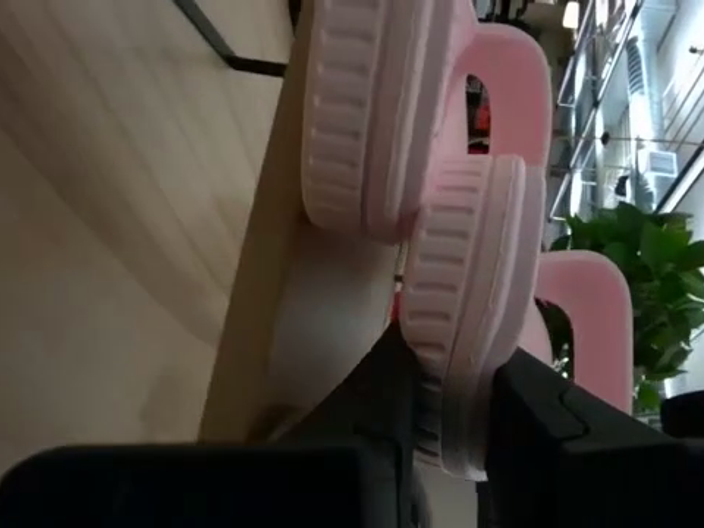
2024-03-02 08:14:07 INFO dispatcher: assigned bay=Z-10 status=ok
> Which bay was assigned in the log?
The assigned bay was Z-10.
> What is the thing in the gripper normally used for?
Wearing on a foot
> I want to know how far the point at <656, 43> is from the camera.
About 431.4cm.
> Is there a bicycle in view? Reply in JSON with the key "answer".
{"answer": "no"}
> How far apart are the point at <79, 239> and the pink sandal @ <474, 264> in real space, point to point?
About 23.0cm.
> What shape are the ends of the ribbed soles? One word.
Rounded
